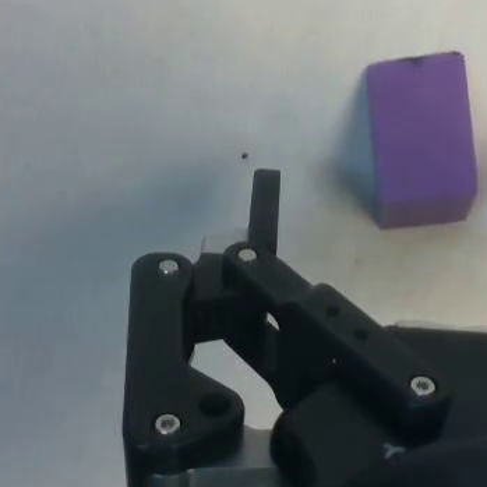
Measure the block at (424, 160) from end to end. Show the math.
Real size: about 5.3 cm
Edges: (416, 57), (429, 224)
Size in pixels = sqrt((429 - 416)^2 + (224 - 57)^2) = 168 px
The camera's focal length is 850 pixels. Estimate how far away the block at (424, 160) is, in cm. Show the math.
Distance from the camera = focal length * real size / size in pixels = 850 * 5.3 / 168 = 26.8 cm
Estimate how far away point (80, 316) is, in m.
0.32
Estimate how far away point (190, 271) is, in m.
0.18
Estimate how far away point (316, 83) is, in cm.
25.9
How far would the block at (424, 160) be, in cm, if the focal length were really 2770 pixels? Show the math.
Distance from the camera = focal length * real size / size in pixels = 2770 * 5.3 / 168 = 87.4 cm
